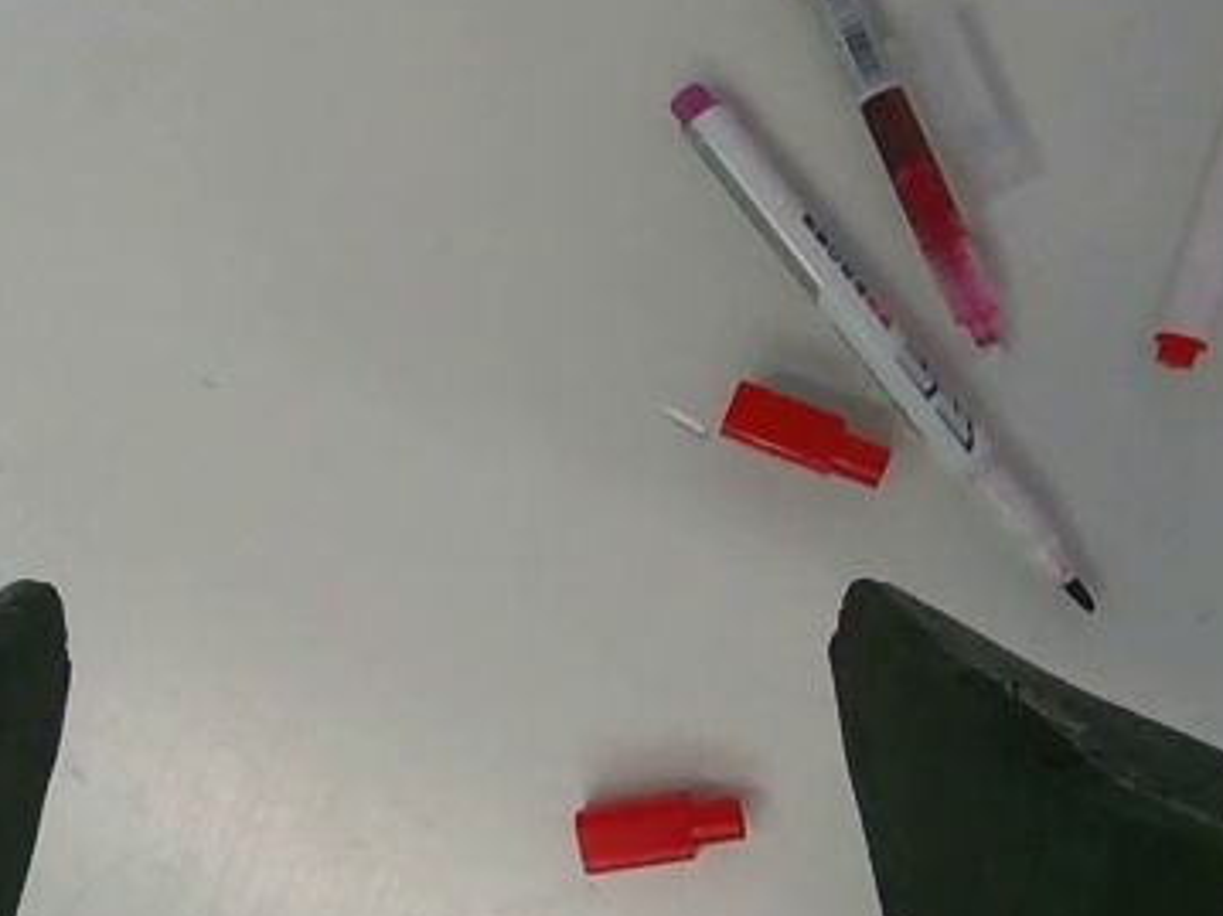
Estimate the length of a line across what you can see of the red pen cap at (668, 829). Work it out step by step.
Real size ≈ 3.4 cm
Endpoints: (577, 843), (742, 819)
Size in the image = √((742 - 577)² + (843 - 819)²) = 167 px
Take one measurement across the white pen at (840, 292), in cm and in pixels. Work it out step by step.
Real size ≈ 13.5 cm
Endpoints: (682, 89), (1086, 608)
Size in the image = √((1086 - 682)² + (608 - 89)²) = 658 px
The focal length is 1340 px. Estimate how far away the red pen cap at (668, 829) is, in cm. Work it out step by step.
Depth = focal length · real size / size in the image = 1340 · 3.4 / 167 = 27.3 cm
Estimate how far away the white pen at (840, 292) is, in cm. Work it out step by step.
Depth = focal length · real size / size in the image = 1340 · 13.5 / 658 = 27.5 cm
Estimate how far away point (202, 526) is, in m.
0.317
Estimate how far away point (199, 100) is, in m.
0.329
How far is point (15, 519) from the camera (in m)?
0.332
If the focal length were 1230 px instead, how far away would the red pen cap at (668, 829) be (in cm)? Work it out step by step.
Depth = focal length · real size / size in the image = 1230 · 3.4 / 167 = 25.0 cm
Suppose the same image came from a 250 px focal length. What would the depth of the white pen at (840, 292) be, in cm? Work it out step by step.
Depth = focal length · real size / size in the image = 250 · 13.5 / 658 = 5.1 cm
